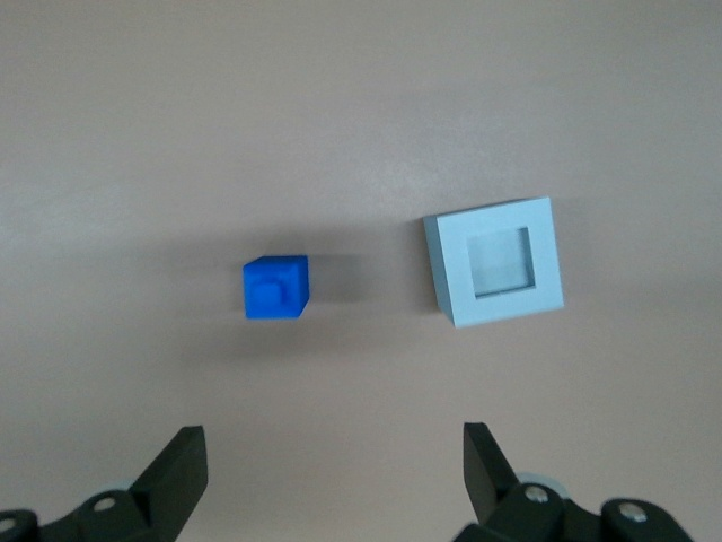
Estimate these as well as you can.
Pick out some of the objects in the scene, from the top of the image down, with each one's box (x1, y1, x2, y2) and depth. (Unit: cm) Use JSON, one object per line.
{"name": "light blue square box", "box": [423, 198, 564, 327], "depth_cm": 35.3}
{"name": "blue cube", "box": [243, 255, 310, 320], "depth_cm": 33.7}

